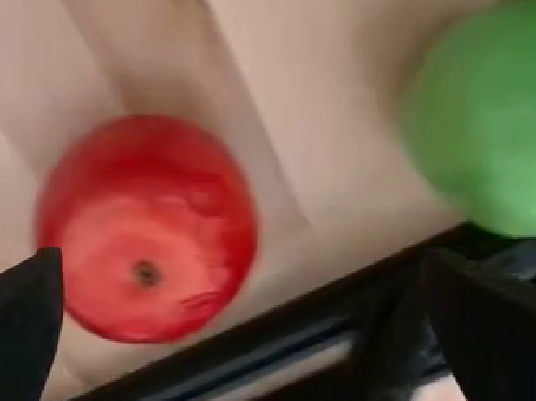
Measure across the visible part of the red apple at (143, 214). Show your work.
Real span: about 7.8 cm
Edges: (104, 125), (194, 331)
Span in the image = sqrt((194 - 104)^2 + (331 - 125)^2) = 225 px
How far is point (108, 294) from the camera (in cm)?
17.0
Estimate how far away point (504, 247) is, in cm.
23.2
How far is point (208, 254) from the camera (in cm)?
17.0
